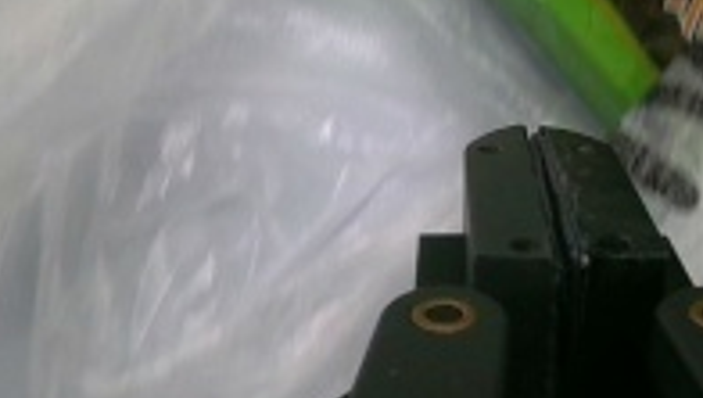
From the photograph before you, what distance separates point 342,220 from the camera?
0.417 ft

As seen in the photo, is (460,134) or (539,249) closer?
(539,249)

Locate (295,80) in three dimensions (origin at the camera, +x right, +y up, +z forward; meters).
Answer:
(-0.009, 0.020, 0.131)

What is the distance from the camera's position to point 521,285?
0.256 ft

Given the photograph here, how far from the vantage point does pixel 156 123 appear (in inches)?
4.90

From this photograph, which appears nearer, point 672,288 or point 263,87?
point 672,288

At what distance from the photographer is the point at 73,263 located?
118 mm

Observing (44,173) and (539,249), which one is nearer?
(539,249)

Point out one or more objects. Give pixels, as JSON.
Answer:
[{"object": "bag film", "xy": [55, 112]}]

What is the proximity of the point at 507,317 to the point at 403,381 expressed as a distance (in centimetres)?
1.3

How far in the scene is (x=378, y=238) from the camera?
0.418ft

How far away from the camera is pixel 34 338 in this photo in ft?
0.375

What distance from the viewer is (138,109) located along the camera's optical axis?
4.91 inches

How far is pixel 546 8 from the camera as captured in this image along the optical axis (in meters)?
0.123

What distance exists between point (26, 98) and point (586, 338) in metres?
0.089

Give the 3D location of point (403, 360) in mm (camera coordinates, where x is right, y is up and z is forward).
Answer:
(5, -14, 68)

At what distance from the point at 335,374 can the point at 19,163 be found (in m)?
0.055

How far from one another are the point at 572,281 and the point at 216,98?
0.070 meters
